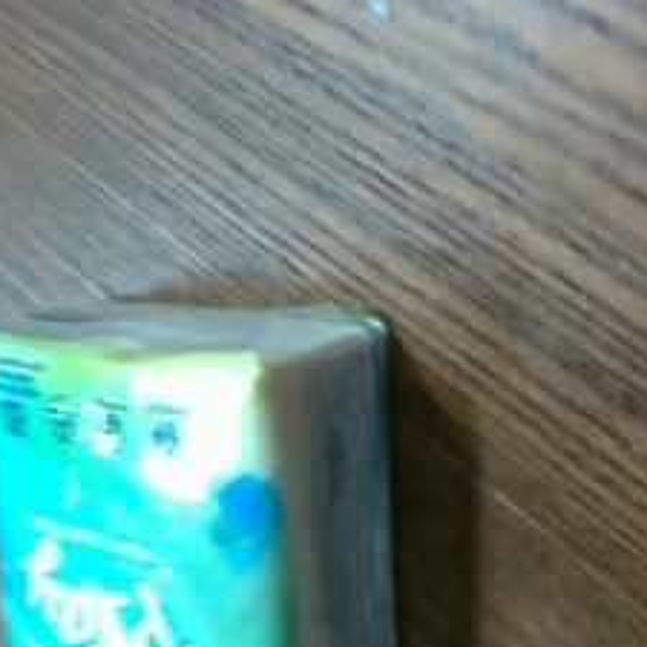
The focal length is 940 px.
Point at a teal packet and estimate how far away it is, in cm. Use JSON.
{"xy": [173, 424], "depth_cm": 9.7}
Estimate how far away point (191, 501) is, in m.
0.098
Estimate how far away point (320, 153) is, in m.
0.110
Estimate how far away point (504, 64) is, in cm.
9.5
